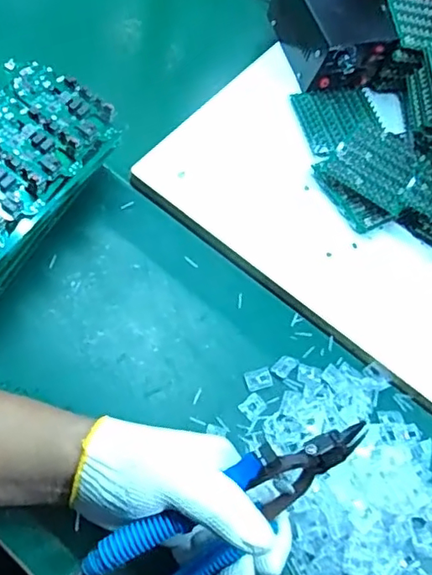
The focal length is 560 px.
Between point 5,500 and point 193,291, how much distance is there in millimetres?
230

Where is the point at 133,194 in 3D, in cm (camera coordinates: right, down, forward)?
(-8.1, -9.1, 54.1)

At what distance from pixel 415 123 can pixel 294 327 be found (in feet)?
0.871

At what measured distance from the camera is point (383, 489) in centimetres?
45.2

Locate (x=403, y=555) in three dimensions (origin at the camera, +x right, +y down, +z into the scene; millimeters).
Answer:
(135, 195, 448)

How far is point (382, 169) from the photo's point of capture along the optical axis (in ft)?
1.874

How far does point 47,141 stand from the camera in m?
0.447

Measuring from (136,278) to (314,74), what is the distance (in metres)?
0.297

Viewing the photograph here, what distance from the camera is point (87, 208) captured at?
1.734 ft

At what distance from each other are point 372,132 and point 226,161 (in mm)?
159

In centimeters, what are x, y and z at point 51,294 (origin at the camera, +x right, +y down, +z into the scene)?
(-14.5, 0.6, 48.3)

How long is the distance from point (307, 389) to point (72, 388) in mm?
196

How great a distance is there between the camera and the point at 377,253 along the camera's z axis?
0.556 metres

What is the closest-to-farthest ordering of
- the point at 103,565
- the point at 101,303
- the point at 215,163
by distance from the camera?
the point at 103,565, the point at 101,303, the point at 215,163

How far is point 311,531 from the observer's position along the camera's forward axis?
0.440m

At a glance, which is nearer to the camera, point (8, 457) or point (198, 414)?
point (8, 457)

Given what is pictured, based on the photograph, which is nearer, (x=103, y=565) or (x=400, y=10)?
(x=103, y=565)

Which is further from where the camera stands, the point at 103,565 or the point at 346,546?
the point at 346,546

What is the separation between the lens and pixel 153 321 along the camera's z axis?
1.621 feet

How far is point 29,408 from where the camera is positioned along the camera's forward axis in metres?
0.379

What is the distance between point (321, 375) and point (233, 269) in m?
0.121

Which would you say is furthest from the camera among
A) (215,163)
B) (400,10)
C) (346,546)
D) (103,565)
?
(400,10)

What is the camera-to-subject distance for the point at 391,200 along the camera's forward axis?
22.04 inches
